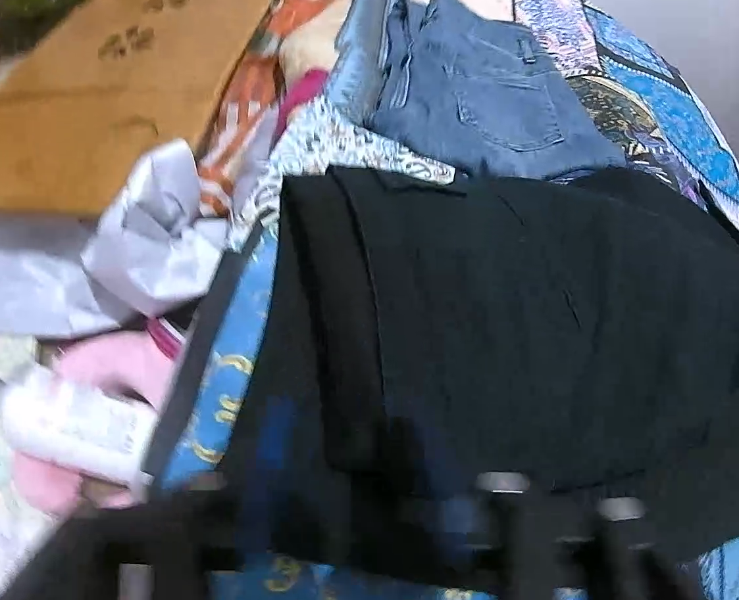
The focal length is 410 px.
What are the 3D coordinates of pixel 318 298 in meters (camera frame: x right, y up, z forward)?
(-0.019, 0.001, 0.154)

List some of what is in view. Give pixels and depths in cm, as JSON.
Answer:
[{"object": "white bottle", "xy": [81, 426], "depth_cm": 22.1}, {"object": "black pants", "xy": [549, 308], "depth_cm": 14.4}]

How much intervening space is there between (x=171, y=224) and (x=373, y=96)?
0.203 meters

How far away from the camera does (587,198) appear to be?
0.550ft

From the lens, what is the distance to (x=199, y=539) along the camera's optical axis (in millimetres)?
61

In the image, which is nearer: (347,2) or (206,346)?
(206,346)

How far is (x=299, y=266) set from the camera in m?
0.165

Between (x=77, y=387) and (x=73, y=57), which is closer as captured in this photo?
(x=77, y=387)

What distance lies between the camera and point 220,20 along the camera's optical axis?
40.8 centimetres

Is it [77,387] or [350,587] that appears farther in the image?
[77,387]

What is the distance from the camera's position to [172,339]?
0.276 m

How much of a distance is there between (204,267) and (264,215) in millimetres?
108

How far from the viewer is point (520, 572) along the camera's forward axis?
0.052m

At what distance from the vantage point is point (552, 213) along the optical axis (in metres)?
0.163

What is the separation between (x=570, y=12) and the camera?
0.511m

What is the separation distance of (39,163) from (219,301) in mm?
277

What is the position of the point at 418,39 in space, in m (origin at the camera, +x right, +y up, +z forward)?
(0.058, 0.296, 0.390)

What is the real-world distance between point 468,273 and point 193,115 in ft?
1.023
